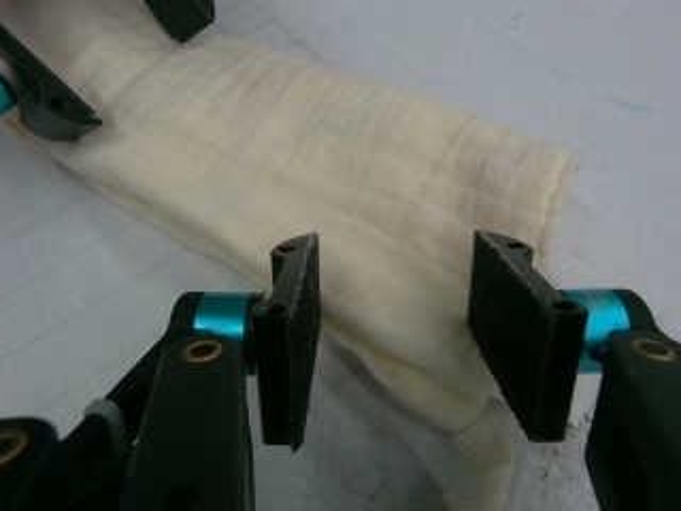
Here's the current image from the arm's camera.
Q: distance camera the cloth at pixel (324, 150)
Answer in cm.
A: 12.4
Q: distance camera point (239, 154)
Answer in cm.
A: 13.1
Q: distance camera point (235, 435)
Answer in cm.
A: 4.9
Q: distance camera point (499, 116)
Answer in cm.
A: 14.9
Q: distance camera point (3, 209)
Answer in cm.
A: 15.3
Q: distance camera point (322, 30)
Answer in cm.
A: 18.1
